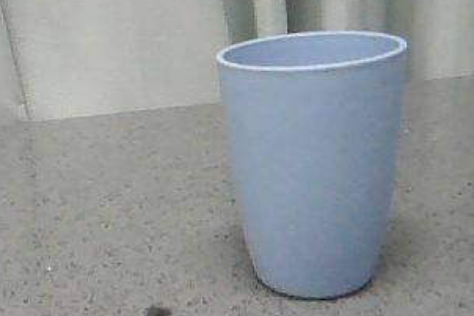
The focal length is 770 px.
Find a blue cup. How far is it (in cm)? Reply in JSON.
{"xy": [311, 98], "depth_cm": 29.5}
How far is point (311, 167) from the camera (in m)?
0.308
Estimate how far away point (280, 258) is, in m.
0.337
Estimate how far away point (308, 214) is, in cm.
32.0
